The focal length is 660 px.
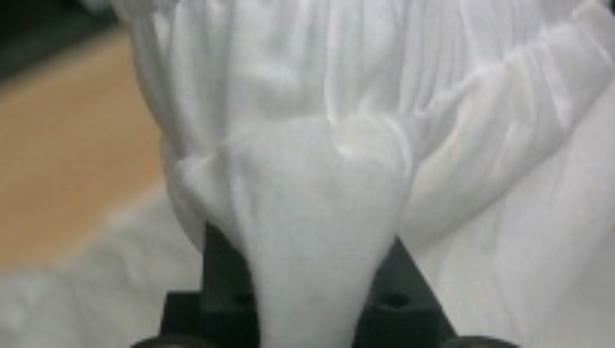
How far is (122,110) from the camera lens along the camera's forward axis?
41.9 centimetres

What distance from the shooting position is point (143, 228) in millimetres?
338

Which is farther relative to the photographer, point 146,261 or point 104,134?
point 104,134

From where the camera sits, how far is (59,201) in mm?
357

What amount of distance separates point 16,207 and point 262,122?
300mm

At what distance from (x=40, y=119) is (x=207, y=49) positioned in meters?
0.351

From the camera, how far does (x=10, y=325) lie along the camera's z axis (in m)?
0.294

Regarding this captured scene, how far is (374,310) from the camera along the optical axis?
8.0cm

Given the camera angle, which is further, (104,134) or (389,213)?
(104,134)

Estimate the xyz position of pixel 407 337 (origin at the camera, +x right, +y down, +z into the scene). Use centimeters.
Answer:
(1.2, 2.0, 8.0)

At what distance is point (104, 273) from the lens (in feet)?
1.032

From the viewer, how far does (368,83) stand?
0.348ft

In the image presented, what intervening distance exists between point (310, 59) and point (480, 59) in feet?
0.200

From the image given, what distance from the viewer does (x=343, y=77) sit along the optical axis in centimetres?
10.2

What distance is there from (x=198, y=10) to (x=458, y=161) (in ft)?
0.213

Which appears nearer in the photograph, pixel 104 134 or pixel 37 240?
pixel 37 240

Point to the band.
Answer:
(377, 10)

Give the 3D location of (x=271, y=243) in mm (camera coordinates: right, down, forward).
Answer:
(-5, 9, 88)
